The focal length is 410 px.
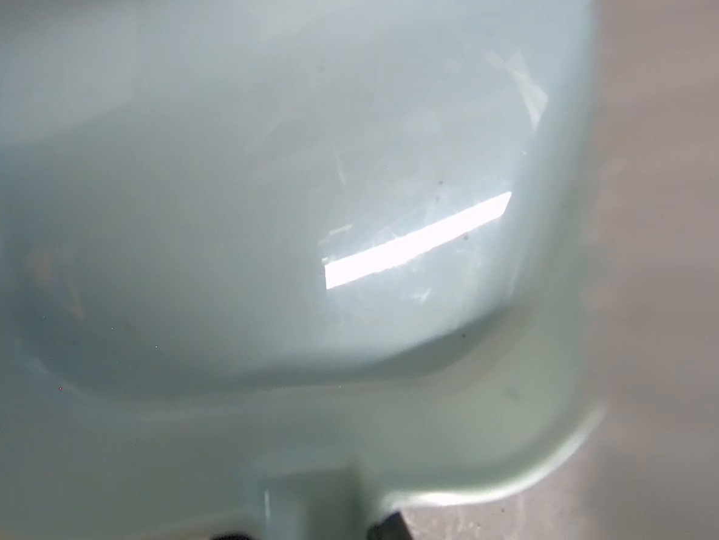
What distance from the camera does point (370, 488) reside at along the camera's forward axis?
8.3 centimetres

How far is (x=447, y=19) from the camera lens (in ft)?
0.282

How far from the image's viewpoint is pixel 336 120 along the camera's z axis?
85 millimetres

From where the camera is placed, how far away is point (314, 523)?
0.078 m

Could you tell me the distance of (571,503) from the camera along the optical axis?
0.141m

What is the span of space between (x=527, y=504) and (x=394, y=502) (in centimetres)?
6.8

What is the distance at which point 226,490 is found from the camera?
8.1 cm

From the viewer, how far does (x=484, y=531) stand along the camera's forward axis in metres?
0.133

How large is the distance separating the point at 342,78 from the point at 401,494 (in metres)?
0.082

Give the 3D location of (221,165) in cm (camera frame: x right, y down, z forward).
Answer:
(-2.9, -2.0, 8.1)

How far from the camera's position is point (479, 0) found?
86mm

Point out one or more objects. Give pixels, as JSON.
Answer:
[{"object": "dustpan", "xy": [248, 171]}]

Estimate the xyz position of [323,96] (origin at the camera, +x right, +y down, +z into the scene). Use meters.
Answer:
(-0.008, -0.034, 0.084)
